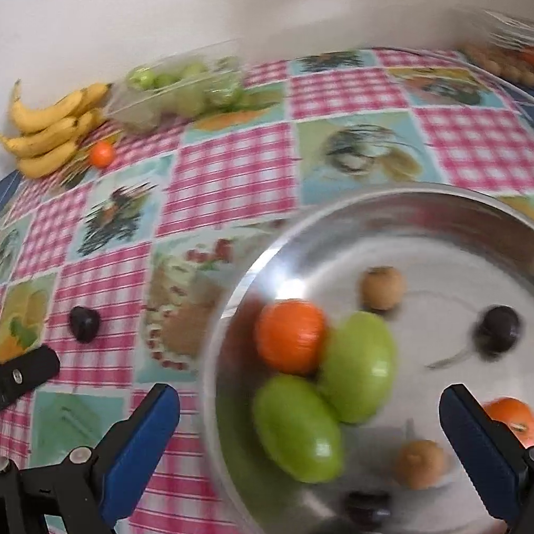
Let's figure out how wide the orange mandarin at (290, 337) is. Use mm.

I'd put it at 37 millimeters.

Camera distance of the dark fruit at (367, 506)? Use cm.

Roughly 12.5 centimeters from the viewpoint.

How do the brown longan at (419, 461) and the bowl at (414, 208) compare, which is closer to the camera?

It looks like the brown longan is nearer.

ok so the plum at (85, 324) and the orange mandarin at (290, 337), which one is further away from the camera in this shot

Looks like the plum.

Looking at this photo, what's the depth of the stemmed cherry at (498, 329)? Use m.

0.153 meters, roughly.

